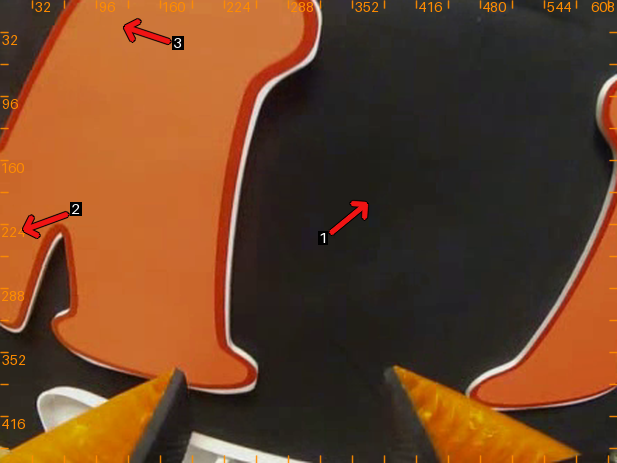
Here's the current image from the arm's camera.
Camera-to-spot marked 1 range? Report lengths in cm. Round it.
22
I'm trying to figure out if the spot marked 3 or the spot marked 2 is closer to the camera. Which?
spot marked 3
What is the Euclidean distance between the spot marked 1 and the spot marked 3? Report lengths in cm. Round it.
15
